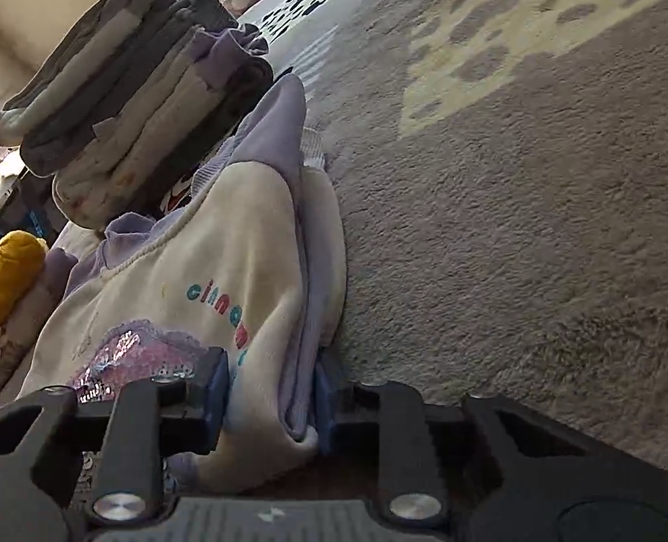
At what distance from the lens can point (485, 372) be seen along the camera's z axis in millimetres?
116

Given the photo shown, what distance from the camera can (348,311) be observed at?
16.3 cm

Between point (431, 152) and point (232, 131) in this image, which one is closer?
point (431, 152)

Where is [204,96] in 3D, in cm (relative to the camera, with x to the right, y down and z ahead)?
(-11.1, -15.2, 40.8)

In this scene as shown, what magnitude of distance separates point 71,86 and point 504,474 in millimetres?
473

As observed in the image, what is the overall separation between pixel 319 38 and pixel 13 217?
49.03 inches

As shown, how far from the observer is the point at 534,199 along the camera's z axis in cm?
13.9

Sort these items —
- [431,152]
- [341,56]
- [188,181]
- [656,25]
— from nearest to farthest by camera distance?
[656,25]
[431,152]
[341,56]
[188,181]

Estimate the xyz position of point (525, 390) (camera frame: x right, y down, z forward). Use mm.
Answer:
(44, 27, 106)

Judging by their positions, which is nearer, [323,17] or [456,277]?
[456,277]

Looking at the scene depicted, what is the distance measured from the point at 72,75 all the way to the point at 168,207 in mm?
162

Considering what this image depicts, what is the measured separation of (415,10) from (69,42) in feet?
1.069

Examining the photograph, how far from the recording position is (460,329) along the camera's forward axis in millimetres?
130

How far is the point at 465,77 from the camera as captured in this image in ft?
0.688

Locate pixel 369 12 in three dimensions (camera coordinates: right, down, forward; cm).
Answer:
(3.3, -20.2, 35.8)

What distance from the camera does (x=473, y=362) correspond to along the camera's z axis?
12.1 cm

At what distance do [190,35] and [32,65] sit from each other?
6.894 ft

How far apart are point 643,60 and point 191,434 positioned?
0.561 ft

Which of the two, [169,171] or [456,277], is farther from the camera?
[169,171]

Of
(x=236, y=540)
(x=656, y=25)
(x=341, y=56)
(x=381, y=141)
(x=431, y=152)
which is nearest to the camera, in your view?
(x=236, y=540)

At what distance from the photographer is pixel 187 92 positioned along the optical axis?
40.3 centimetres

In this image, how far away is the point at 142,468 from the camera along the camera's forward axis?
0.206ft

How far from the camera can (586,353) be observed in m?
0.100
